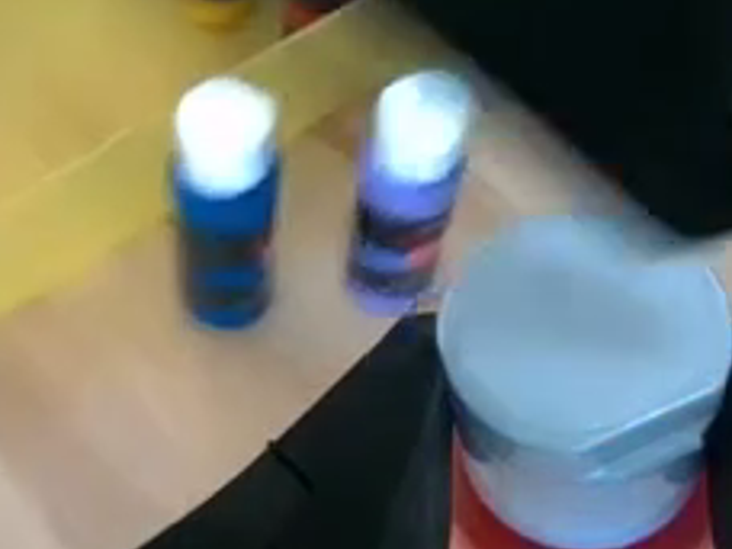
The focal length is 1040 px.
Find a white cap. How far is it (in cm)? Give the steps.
Pixel: (223, 110)
Edge pixels: (224, 78), (224, 194)
Span in pixels = 194 − 78 = 116 px
Real span ≈ 3.4 cm
Distance = focal length × real span / span in pixels = 1040 × 3.4 / 116 = 30.5 cm
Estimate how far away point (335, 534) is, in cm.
6.4
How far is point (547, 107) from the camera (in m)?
0.08
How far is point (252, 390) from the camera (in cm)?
35.5
